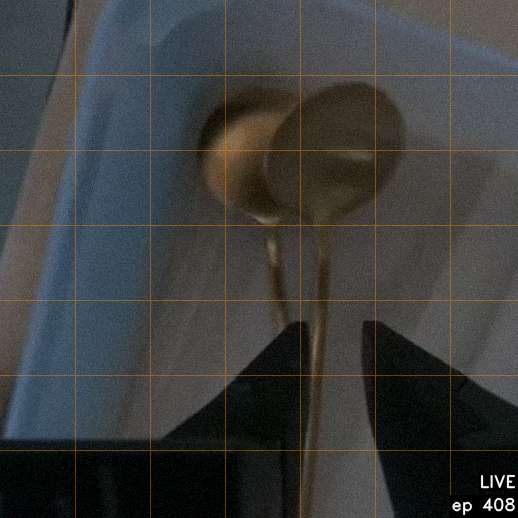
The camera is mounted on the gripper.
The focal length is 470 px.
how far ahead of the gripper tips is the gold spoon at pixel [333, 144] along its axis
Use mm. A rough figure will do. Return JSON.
{"estimate_mm": 33}
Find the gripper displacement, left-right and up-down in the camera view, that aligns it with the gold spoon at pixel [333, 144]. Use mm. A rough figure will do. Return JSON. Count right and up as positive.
{"right_mm": 0, "up_mm": 42}
